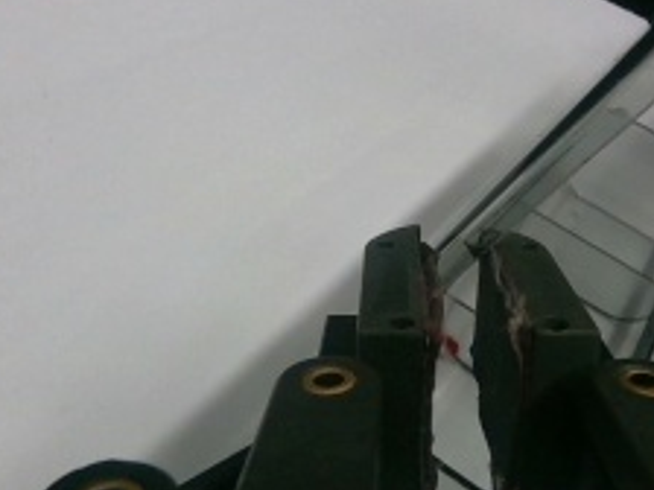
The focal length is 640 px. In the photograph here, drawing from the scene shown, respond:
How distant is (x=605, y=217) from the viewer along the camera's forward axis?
269 millimetres

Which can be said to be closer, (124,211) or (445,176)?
(124,211)

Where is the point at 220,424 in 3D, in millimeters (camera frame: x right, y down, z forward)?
(-29, 51, 181)

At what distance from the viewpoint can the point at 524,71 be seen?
351mm

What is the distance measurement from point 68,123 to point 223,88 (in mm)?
67

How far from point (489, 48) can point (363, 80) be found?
0.094 metres

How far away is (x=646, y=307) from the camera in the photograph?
0.758ft

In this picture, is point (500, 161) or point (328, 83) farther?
point (328, 83)

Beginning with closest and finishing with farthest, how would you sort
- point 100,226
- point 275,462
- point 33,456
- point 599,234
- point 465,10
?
point 275,462 < point 33,456 < point 100,226 < point 599,234 < point 465,10

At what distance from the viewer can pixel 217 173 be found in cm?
25.3

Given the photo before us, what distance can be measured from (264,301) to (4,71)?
157mm

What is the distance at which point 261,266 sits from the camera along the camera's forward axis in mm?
223

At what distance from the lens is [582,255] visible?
0.250 m

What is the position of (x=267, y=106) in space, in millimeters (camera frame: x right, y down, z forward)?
(-26, -62, 288)

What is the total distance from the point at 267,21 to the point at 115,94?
10.1 centimetres

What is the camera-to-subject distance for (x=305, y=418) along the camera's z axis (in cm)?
6.5

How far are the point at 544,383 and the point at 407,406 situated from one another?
17 mm

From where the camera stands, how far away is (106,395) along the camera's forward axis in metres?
0.183

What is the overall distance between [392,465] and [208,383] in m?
0.120

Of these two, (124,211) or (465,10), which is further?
(465,10)

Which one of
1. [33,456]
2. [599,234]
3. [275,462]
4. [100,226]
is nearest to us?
[275,462]

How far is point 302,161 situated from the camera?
26.6 cm

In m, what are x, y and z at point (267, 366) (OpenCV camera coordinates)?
(-0.018, 0.037, 0.196)
